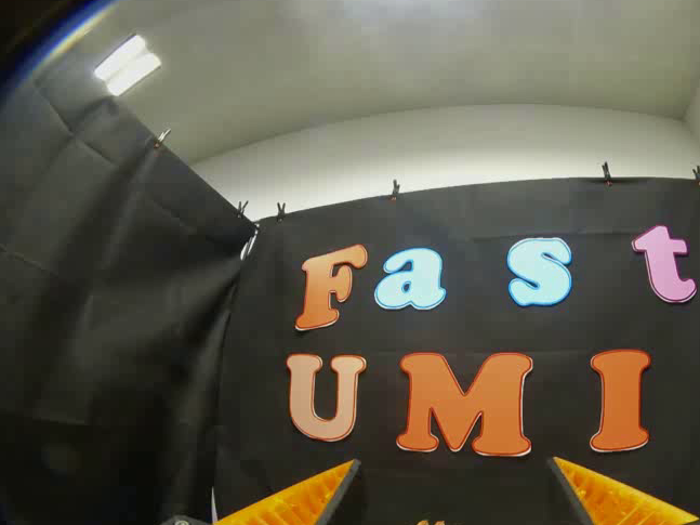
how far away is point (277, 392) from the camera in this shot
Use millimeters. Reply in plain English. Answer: Point (277, 392) appears at a camera distance of 1095 millimeters.
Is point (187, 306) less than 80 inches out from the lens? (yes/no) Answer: yes
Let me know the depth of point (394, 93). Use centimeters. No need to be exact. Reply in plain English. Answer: In camera coordinates, point (394, 93) has a depth of 238 centimeters.
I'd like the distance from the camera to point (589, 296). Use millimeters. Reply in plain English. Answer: Point (589, 296) appears at a camera distance of 770 millimeters.
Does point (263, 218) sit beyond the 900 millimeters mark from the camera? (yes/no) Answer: yes
